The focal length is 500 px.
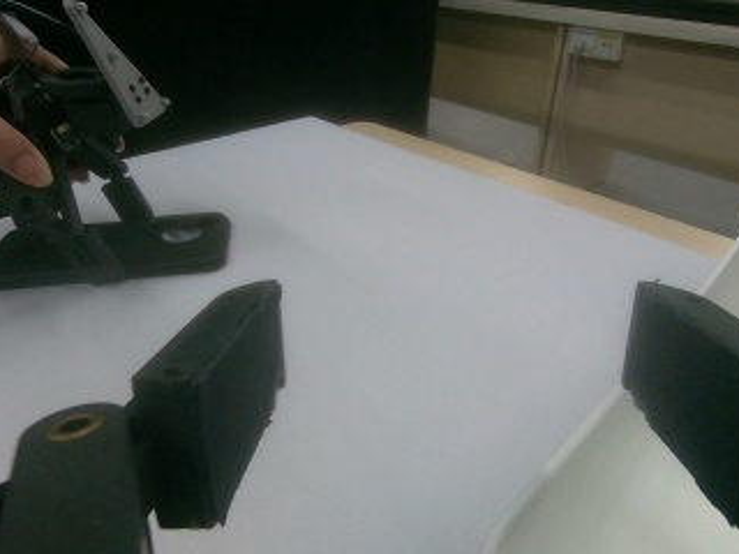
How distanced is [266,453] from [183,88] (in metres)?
1.000

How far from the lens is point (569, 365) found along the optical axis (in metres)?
0.280

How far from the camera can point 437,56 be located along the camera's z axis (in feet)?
6.463

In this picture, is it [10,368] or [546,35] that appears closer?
[10,368]

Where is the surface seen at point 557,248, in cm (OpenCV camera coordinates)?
(15.3, -2.3, 39.5)

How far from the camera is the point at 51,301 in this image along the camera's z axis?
343 millimetres

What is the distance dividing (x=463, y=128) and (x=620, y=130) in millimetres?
647

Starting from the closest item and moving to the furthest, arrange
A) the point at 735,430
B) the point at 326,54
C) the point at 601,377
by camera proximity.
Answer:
the point at 735,430 < the point at 601,377 < the point at 326,54

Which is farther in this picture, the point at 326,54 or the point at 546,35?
the point at 546,35

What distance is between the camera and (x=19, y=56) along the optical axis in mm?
322

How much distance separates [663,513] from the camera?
20.3 cm

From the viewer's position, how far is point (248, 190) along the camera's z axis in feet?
1.612

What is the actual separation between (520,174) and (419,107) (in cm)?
104.5

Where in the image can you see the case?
(107, 245)

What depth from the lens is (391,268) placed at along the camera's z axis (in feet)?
1.218

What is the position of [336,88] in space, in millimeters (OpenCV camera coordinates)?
(-91, -536, 1441)

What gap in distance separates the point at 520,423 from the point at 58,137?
1.051 feet

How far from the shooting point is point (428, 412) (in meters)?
0.255
